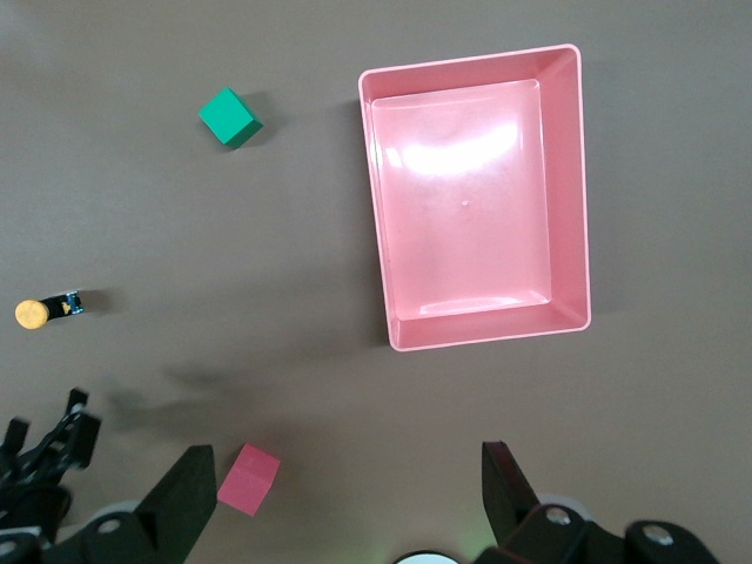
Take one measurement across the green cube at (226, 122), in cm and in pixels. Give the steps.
Physical span ≈ 5.2 cm
Edge pixels: (214, 133), (246, 105)
Span in the image = √((246 - 214)² + (133 - 105)²) = 43 px
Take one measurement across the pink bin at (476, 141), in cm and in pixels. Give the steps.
Physical span ≈ 32.7 cm
Edge pixels: (467, 57), (501, 339)
Span in the image = √((501 - 467)² + (339 - 57)²) = 284 px
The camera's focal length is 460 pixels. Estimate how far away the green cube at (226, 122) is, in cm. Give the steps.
Distance = focal length × physical span / span in the image = 460 × 5.2 / 43 = 55.6 cm
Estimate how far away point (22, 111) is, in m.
0.595
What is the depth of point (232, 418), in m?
0.680
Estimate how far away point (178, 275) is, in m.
0.637
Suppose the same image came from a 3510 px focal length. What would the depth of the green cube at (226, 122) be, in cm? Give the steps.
Distance = focal length × physical span / span in the image = 3510 × 5.2 / 43 = 424.5 cm
